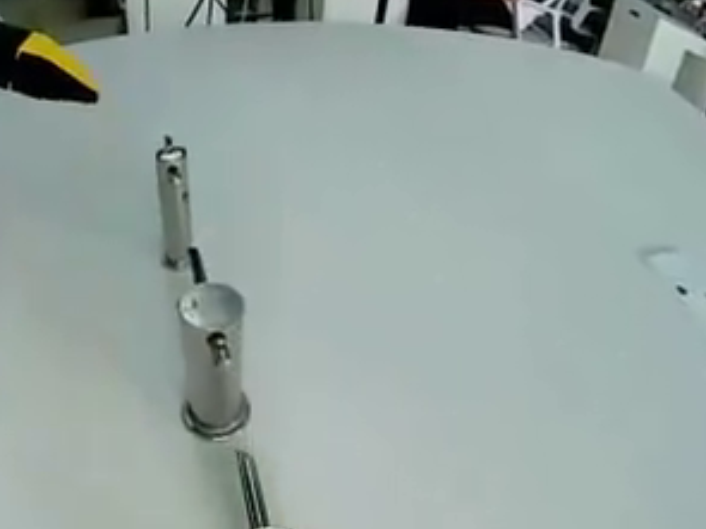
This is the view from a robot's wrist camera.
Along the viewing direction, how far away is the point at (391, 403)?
20.7 centimetres
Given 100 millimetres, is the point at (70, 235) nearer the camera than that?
No
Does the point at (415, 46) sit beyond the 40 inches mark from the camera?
No
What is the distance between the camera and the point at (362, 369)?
21.6 centimetres
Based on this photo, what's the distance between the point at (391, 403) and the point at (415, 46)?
48.1 centimetres
